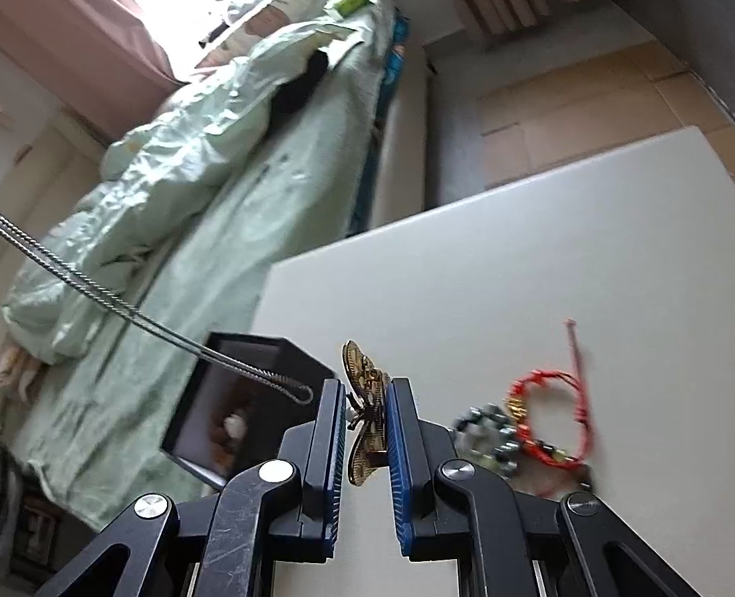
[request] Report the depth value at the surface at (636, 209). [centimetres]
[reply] 22.1 cm
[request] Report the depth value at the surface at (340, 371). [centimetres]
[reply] 30.5 cm
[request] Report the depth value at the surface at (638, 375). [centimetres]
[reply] 17.6 cm
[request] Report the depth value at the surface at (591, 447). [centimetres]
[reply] 17.4 cm
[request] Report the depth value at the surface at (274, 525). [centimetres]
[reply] 7.0 cm
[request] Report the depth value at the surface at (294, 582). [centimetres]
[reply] 22.0 cm
